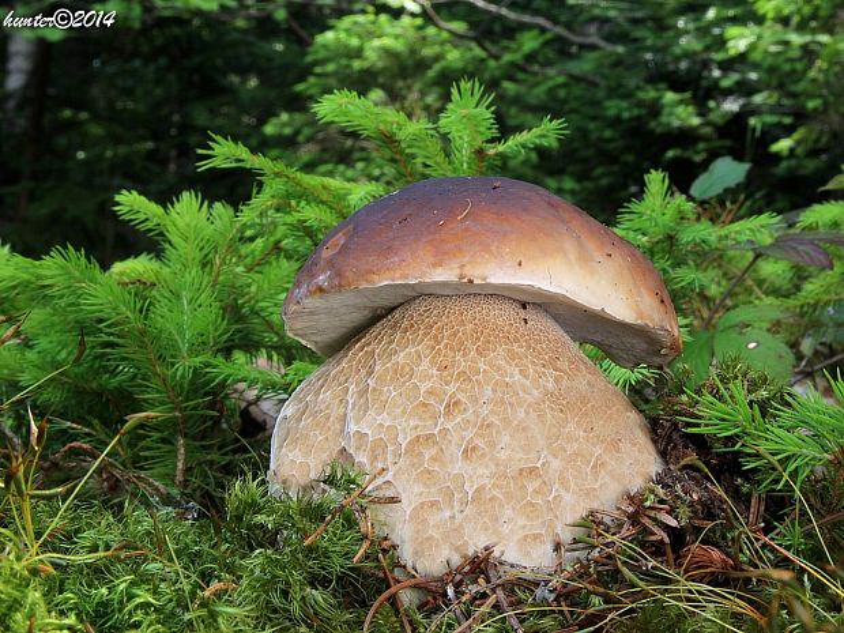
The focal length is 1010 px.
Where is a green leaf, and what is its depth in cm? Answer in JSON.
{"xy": [756, 351], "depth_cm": 42.8}
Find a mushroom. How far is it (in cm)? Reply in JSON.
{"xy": [473, 369], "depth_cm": 35.5}
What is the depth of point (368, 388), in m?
0.360
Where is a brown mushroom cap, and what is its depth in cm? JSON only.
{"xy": [483, 264], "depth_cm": 32.3}
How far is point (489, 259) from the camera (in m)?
0.323
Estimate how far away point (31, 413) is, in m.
0.424
